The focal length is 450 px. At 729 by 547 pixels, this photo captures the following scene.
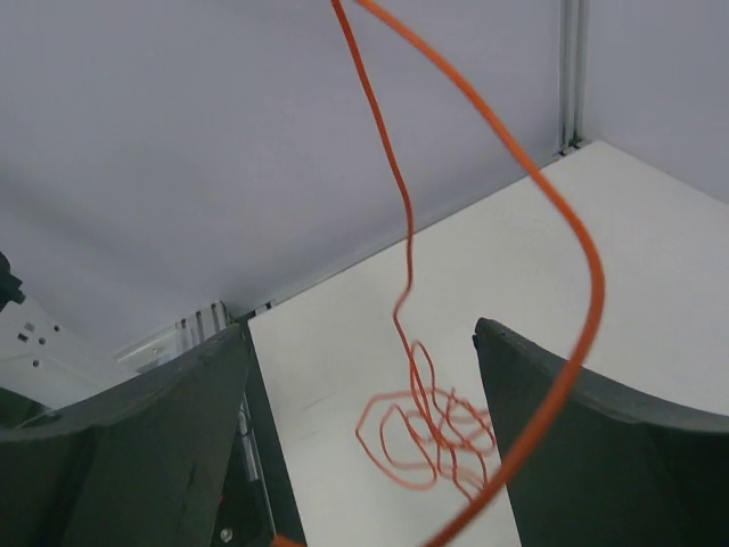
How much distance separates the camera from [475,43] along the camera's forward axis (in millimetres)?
672

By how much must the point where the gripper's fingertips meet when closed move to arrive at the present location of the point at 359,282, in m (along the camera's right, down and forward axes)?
(-0.009, -0.014, 0.580)

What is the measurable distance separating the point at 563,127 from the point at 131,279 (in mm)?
814

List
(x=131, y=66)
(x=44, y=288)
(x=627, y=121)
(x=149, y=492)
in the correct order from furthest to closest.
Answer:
(x=627, y=121), (x=44, y=288), (x=131, y=66), (x=149, y=492)

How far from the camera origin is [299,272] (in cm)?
82.7

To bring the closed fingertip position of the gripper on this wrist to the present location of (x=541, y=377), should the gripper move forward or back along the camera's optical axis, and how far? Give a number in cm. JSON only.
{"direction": "back", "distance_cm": 5.1}

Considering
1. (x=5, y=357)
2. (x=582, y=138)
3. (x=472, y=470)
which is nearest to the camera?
(x=5, y=357)

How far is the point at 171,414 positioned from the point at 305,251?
71.8cm

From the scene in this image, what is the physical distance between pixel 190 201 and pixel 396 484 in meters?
0.485

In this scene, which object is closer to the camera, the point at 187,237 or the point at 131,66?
the point at 131,66

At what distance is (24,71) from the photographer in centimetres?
49.1

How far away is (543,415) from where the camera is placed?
9.7cm

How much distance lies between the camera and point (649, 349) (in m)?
0.517

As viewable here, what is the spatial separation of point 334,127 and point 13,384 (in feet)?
1.665

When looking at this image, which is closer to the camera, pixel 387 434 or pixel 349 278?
pixel 387 434

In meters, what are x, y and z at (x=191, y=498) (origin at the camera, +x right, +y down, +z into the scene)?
(-0.040, 0.050, 0.102)

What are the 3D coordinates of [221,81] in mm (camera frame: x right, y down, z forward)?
(-188, -257, 574)

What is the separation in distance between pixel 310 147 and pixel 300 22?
6.74 inches

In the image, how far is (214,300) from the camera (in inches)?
31.30

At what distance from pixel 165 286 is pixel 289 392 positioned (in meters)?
0.293

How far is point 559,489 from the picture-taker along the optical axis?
0.090 m

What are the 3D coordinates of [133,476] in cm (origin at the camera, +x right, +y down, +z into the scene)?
(-4.1, 3.5, 7.7)

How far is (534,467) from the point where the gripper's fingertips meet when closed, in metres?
0.067

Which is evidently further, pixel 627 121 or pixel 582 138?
pixel 582 138

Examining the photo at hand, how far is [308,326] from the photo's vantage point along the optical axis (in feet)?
2.286

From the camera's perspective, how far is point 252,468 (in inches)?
22.03

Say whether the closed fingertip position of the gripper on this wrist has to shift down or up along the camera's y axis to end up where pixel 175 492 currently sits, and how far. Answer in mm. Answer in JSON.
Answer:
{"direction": "down", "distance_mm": 28}
